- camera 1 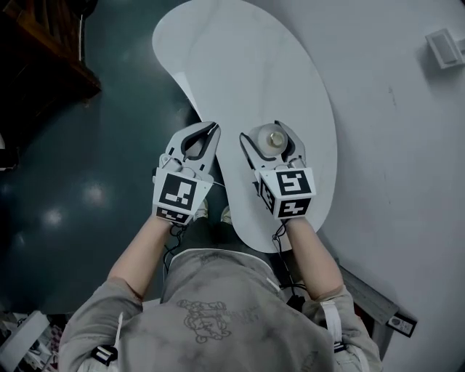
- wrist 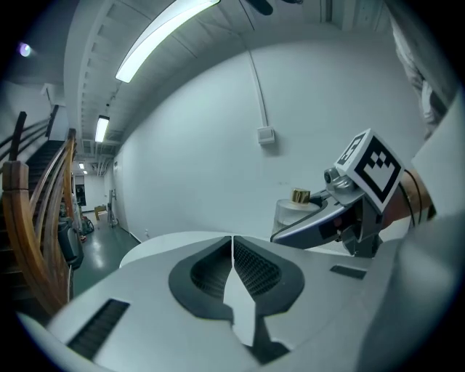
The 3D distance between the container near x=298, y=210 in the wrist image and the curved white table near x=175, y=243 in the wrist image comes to 71 cm.
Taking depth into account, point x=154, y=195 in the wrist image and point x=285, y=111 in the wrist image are 149 cm apart.
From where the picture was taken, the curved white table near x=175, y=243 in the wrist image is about 58 cm away.
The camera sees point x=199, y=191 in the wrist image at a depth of 81 cm.
